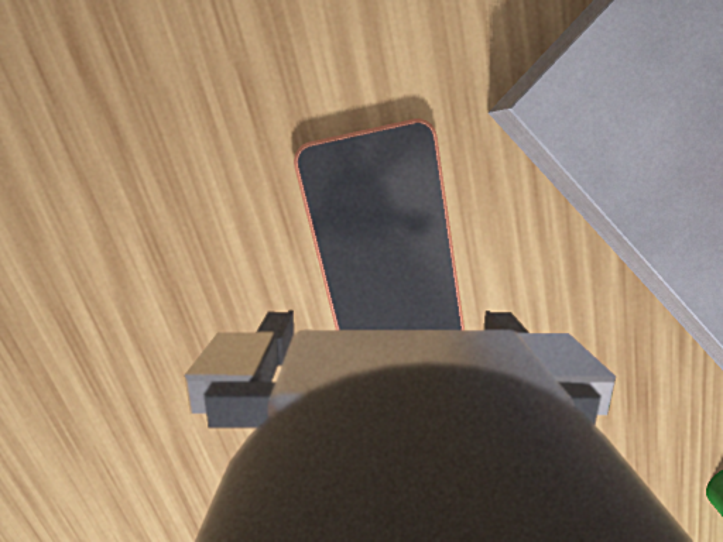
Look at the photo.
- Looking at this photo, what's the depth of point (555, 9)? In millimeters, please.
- Approximately 188 mm.
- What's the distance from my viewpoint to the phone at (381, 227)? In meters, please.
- Looks like 0.208 m.
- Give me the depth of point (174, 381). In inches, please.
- Depth: 9.5 in.
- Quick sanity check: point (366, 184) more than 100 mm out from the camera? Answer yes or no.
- yes
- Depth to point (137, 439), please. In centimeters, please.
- It's 25.2 cm away.
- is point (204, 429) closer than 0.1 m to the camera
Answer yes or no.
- no
